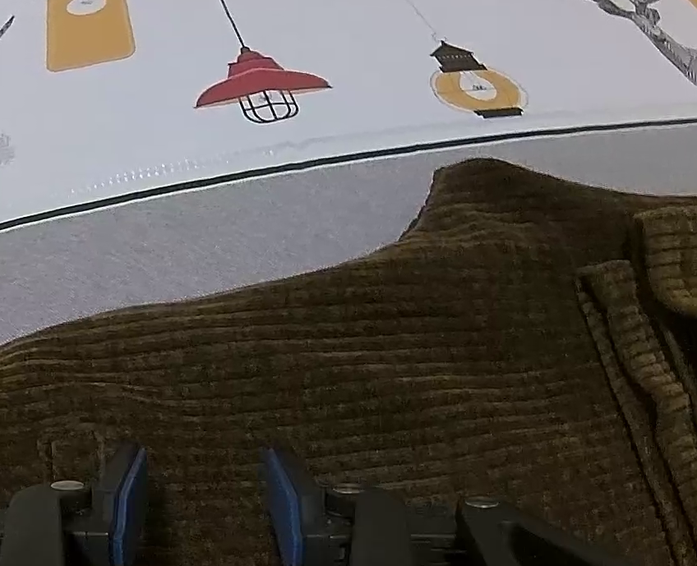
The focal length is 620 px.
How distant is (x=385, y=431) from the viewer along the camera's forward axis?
8.11 inches

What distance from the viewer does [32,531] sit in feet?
0.237

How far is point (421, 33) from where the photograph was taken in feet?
1.326

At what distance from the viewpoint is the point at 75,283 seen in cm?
25.8

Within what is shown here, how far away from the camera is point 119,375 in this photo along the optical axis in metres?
0.193

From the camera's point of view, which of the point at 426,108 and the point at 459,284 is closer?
the point at 459,284

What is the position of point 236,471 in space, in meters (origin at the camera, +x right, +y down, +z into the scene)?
(-0.034, 0.060, 0.186)

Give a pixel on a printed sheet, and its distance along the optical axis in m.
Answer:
[144,34], 0.373 m

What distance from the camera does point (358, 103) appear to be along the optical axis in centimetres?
35.0

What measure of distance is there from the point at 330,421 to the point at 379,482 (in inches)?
1.05

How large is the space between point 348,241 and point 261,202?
4.8cm

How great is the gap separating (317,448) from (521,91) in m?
0.285

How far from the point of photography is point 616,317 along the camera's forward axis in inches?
9.46

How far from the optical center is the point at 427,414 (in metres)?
0.212

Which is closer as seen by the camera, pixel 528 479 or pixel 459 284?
pixel 528 479

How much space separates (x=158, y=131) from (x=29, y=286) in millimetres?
116

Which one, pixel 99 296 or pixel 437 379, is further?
pixel 99 296

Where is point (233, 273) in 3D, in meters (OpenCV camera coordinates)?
(-0.052, -0.005, 0.271)
